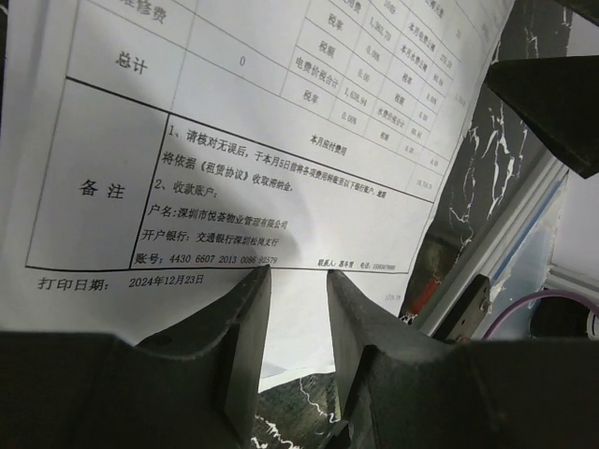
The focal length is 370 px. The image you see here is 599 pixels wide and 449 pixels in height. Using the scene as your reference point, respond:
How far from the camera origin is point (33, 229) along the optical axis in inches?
3.44

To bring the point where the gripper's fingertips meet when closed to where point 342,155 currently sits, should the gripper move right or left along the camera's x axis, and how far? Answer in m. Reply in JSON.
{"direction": "right", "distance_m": 0.020}

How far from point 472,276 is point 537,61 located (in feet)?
0.639

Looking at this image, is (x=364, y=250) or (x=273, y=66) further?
(x=364, y=250)

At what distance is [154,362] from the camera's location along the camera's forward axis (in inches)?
1.51

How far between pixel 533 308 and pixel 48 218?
2.308ft

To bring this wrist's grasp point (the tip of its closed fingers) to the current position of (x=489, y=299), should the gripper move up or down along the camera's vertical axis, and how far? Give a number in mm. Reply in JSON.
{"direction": "down", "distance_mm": 55}

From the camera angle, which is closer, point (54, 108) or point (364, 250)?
point (54, 108)

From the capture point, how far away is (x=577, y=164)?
0.206 metres

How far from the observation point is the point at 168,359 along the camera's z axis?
0.137ft

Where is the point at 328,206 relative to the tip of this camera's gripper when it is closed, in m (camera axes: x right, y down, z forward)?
(0.014, -0.029, 0.014)

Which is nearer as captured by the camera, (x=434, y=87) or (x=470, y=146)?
(x=434, y=87)

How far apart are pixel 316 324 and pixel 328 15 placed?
0.140 metres

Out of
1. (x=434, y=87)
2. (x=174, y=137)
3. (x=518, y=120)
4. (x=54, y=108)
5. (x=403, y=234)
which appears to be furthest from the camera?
(x=518, y=120)

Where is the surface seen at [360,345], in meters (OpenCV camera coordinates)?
(0.012, 0.023, 0.073)

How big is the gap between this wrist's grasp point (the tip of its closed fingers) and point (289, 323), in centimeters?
3.7

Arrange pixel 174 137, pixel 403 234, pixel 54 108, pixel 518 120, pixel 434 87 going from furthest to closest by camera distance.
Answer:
pixel 518 120 > pixel 403 234 > pixel 434 87 > pixel 174 137 > pixel 54 108

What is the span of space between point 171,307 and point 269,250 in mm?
43

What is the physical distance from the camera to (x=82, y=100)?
3.35 inches

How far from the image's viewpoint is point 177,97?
100 millimetres

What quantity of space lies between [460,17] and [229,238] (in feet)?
0.532

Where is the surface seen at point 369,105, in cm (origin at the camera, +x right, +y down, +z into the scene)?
(3.0, -5.4, 15.9)

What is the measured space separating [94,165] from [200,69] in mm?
39

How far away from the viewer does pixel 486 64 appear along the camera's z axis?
21.7 cm

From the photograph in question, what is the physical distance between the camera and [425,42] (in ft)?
0.558

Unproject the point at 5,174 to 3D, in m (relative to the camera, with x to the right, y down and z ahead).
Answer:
(-0.066, -0.012, 0.081)

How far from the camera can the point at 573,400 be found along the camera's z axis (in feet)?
0.100
